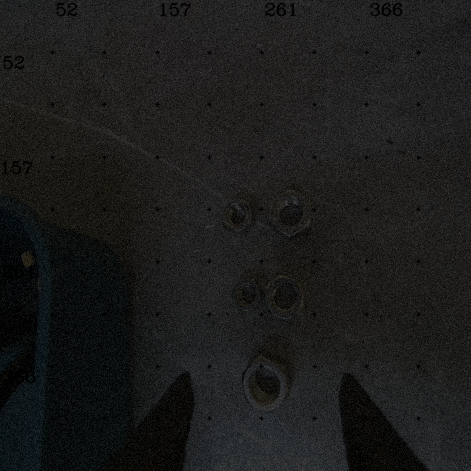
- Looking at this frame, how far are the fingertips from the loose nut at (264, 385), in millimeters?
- 57 millimeters
